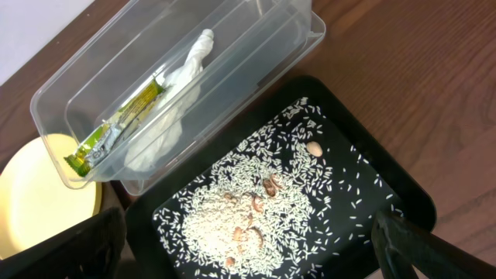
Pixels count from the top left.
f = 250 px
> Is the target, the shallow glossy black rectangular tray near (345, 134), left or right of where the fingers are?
Right!
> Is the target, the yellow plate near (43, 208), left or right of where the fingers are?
Left!
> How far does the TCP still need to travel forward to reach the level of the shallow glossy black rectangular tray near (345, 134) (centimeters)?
18.0 centimeters ahead.
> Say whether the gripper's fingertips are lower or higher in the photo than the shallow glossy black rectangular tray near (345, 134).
The gripper's fingertips are lower in the photo.
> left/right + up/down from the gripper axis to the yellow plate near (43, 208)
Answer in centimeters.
To center the yellow plate near (43, 208) on the tool axis, the gripper moves 29.2 centimeters left and 16.9 centimeters down.
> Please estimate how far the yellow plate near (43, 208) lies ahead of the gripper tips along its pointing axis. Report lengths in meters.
About 0.210 meters along the axis.
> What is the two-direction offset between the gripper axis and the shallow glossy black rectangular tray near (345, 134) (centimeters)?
Move the gripper 10.8 centimeters right and 3.9 centimeters down.
